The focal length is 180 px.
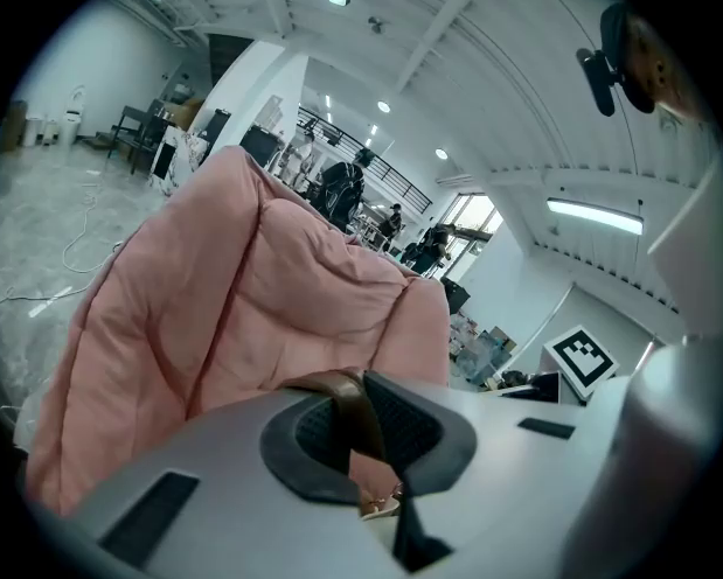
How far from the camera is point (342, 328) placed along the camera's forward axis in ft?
1.196

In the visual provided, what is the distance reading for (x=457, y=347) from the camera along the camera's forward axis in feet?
9.263

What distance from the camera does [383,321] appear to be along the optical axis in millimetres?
427

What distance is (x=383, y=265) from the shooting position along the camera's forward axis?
399mm

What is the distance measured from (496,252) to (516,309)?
4.758 feet

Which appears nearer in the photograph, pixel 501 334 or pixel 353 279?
pixel 353 279

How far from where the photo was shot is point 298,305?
1.017ft

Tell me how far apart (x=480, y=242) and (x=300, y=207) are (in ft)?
17.628

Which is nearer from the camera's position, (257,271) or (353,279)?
(257,271)

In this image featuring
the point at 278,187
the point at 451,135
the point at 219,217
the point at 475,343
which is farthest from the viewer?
the point at 475,343

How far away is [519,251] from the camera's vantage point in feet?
9.827

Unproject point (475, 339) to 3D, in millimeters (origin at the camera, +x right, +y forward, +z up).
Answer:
(1929, 2630, -839)

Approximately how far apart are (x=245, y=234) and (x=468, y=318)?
4.117 meters

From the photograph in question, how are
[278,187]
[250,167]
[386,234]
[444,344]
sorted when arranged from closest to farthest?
1. [250,167]
2. [278,187]
3. [444,344]
4. [386,234]

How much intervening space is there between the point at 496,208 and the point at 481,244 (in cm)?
206.3

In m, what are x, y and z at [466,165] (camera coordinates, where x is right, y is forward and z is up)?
(1.598, 2.108, 1.876)

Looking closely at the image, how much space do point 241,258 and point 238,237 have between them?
0.036 metres

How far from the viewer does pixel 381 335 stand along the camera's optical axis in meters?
0.430

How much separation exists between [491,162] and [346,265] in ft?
10.187

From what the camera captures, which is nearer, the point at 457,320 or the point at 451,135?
the point at 451,135

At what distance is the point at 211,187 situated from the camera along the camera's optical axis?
0.608 ft

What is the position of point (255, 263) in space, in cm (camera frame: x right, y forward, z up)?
(-17.9, 26.7, 4.4)

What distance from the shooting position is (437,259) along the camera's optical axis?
3361 millimetres
